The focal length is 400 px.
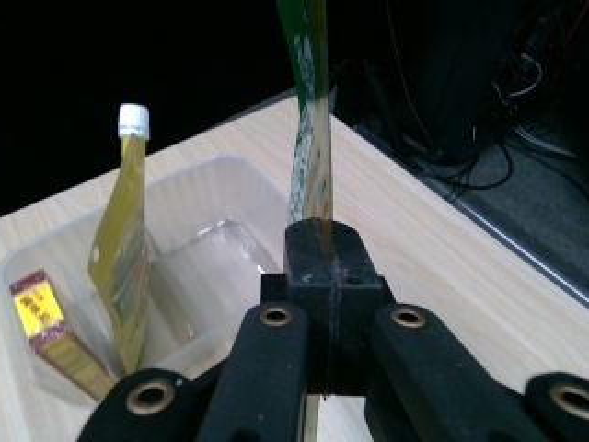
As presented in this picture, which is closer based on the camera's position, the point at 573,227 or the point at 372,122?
the point at 573,227

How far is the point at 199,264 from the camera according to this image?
1.391 ft

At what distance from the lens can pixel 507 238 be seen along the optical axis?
1.355 metres

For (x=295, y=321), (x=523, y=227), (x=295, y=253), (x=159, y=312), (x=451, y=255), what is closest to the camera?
(x=295, y=321)

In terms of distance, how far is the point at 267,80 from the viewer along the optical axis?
1.186 metres

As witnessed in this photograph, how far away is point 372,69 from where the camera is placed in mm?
1446

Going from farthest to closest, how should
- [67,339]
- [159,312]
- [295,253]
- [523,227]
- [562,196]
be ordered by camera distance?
[562,196] → [523,227] → [159,312] → [67,339] → [295,253]

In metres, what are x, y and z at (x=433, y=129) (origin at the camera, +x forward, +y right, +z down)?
(1.454, 0.496, -0.327)

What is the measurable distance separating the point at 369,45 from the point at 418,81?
214mm

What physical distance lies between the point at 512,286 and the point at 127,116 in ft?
1.295

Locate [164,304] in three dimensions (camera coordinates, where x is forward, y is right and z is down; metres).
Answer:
(0.392, -0.130, 0.084)

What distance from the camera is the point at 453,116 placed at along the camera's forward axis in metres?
1.371

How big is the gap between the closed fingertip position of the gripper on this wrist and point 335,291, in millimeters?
34

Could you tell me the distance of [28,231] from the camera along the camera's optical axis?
1.458 feet

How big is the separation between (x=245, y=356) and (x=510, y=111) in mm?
1718

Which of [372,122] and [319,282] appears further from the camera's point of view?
[372,122]

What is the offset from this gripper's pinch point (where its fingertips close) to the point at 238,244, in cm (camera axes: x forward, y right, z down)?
(32.9, -6.7, 1.7)

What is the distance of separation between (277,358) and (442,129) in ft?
4.921

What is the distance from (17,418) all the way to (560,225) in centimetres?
156.6

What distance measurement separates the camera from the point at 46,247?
1.101ft

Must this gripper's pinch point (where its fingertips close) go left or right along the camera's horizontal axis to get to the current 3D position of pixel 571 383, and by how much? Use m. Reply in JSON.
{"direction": "right", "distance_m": 0.035}

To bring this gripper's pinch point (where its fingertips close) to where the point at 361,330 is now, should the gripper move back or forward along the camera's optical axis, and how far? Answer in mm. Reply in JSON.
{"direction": "back", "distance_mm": 32}

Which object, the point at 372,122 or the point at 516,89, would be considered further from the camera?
the point at 372,122

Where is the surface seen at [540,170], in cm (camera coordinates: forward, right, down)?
(156.3, 93.8, -19.4)

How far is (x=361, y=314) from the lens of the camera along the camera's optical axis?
8.0cm

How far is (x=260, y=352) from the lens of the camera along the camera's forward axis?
6.3cm

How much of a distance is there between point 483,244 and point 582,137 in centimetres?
134.1
